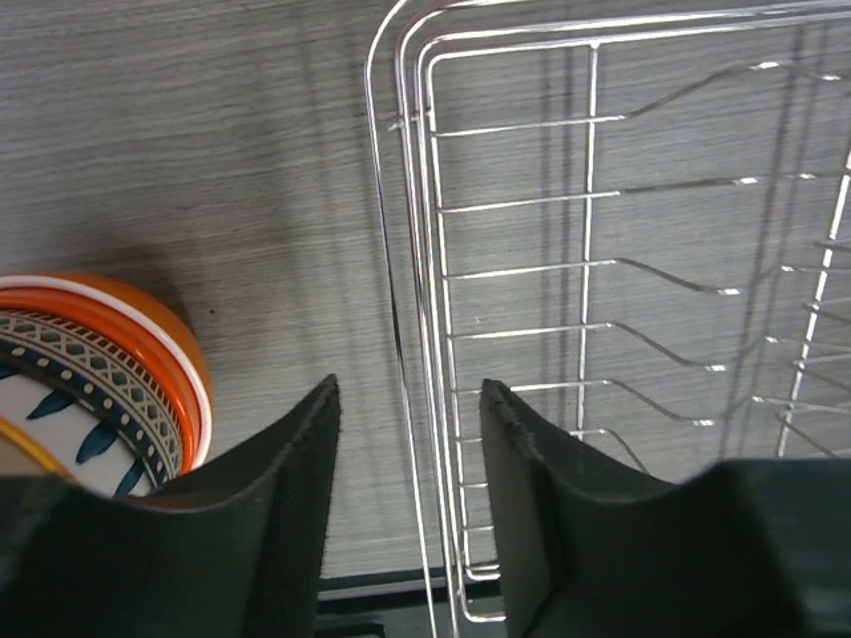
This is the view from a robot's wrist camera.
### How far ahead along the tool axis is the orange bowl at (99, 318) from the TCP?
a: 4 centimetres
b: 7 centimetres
a: 4 centimetres

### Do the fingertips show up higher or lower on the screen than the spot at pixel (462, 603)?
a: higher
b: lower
a: higher

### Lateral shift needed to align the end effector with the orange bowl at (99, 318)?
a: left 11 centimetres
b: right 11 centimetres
a: left 11 centimetres

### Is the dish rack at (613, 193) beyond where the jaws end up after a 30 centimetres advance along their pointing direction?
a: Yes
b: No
b: No

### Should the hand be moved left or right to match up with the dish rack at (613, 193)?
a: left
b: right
b: right

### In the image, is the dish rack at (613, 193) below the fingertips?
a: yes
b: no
b: no

